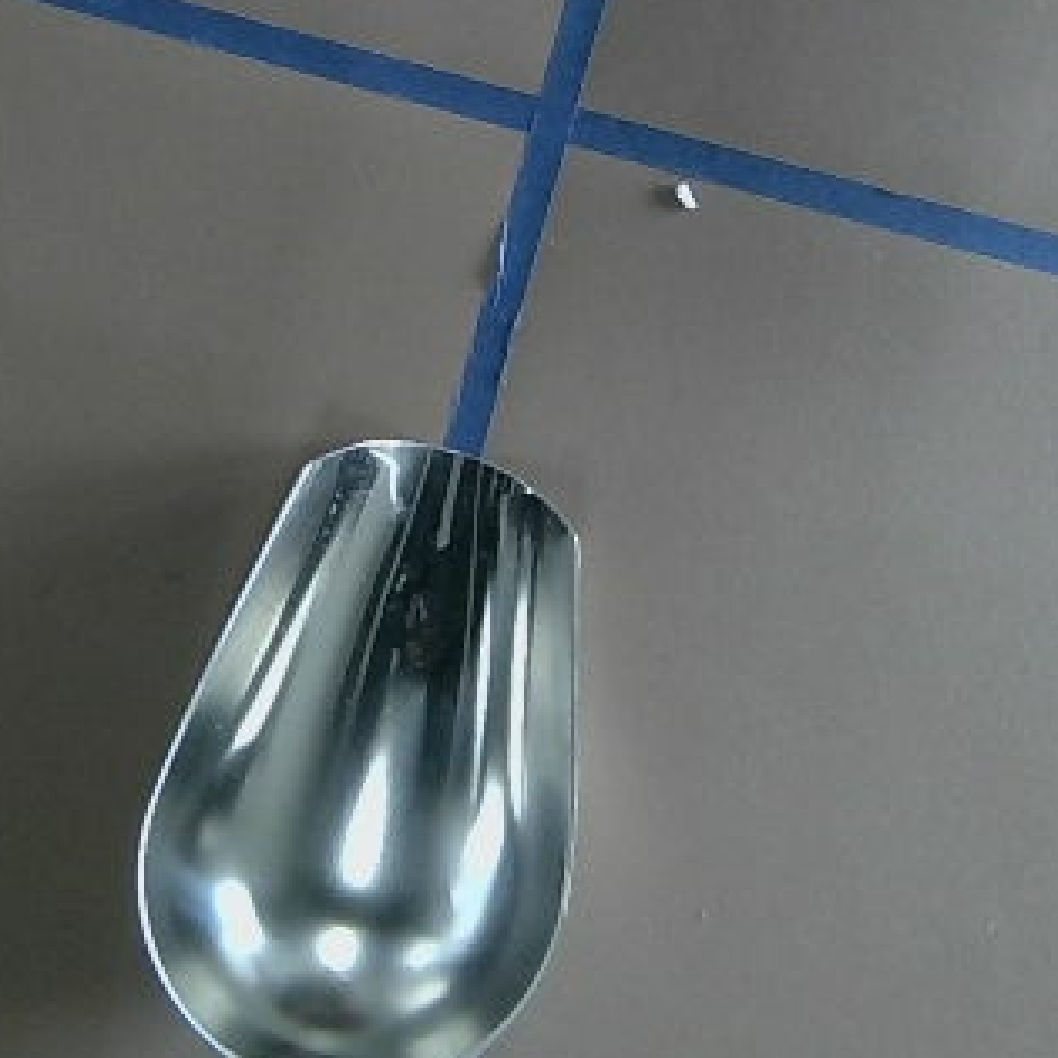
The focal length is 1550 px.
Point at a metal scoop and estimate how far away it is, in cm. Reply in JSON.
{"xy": [361, 807], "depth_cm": 36.6}
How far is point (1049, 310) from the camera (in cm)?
40.4
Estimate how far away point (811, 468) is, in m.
0.40
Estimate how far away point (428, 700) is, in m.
0.37
